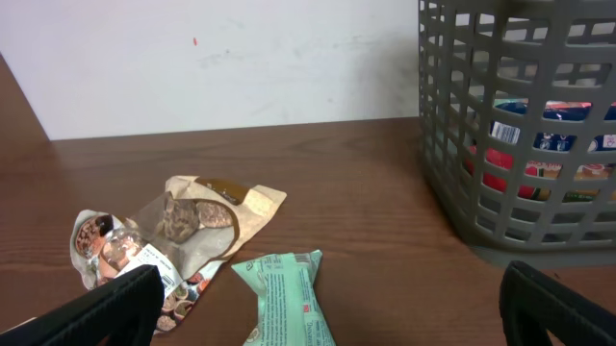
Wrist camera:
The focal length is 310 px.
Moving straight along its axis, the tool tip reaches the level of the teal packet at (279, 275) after 11.7 centimetres.
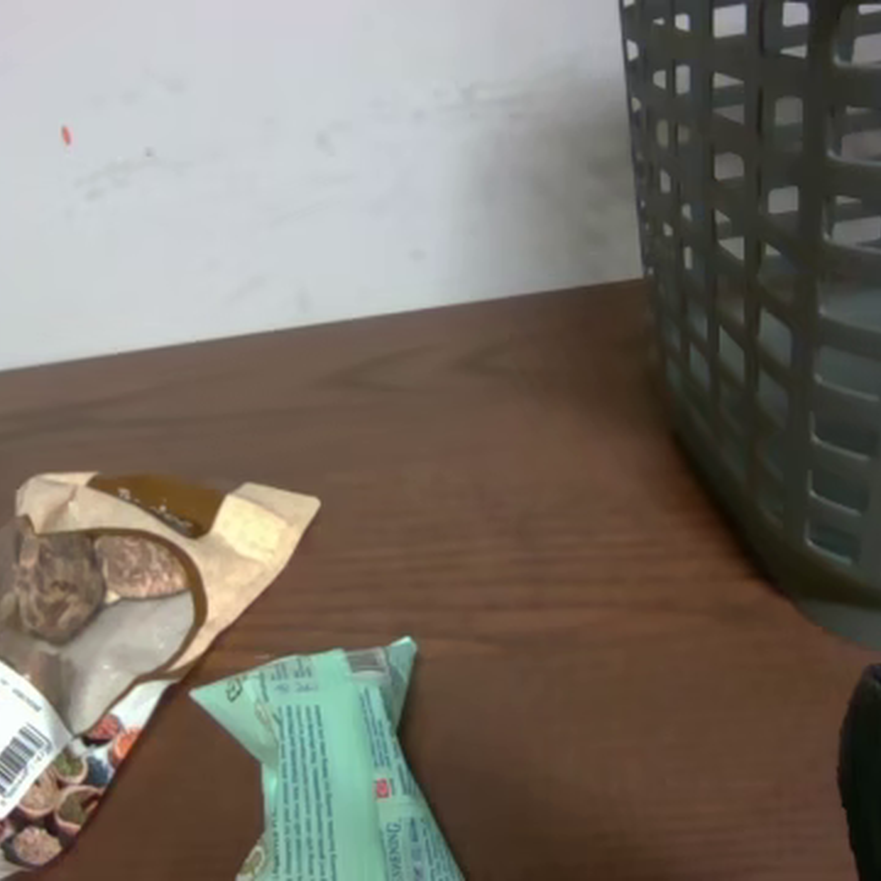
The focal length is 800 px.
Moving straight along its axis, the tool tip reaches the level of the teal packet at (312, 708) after 11.7 centimetres.
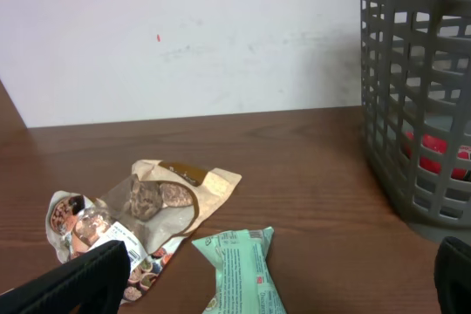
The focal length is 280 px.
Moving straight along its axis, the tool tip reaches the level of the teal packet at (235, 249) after 11.8 centimetres.
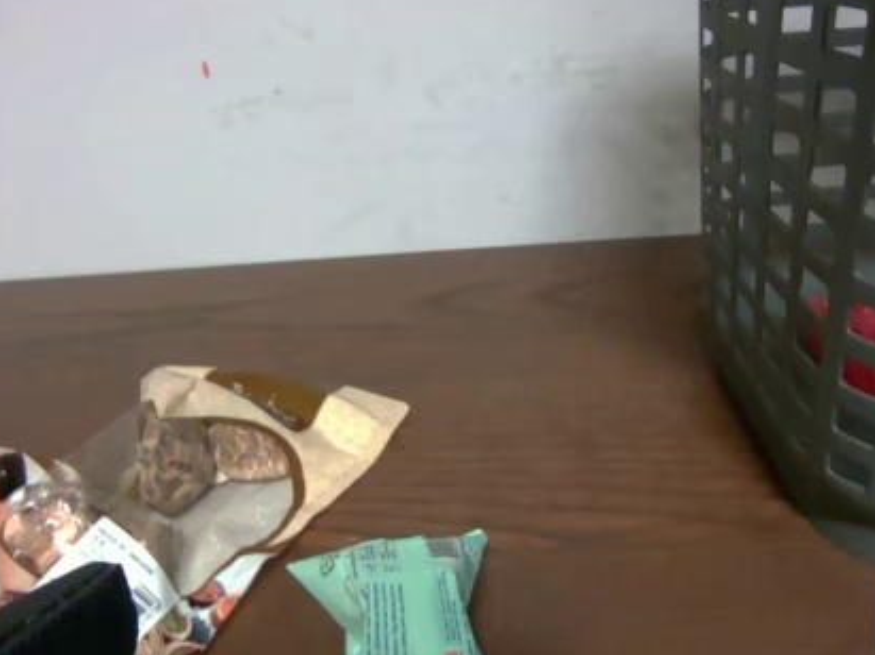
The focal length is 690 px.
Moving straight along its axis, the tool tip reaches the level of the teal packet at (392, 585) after 11.7 centimetres.
